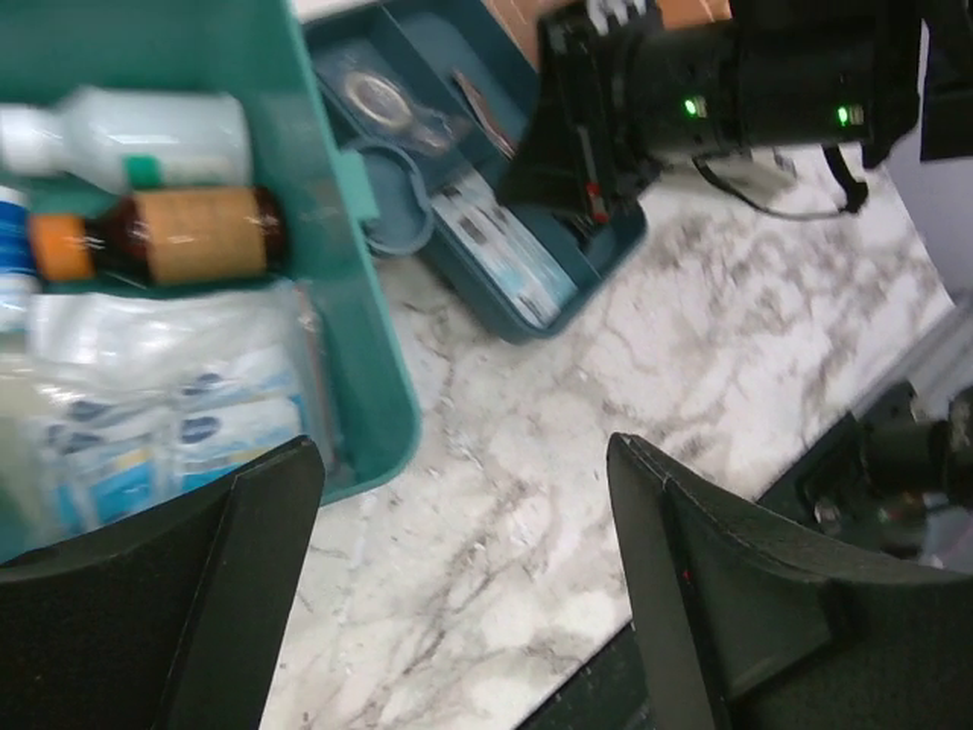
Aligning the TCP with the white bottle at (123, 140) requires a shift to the left.
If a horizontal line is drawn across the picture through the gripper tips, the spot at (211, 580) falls below it.
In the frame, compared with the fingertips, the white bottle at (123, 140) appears higher.
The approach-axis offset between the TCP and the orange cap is 12.1 cm.
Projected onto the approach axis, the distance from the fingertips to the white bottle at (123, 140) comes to 16.6 cm.
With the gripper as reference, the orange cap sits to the left.
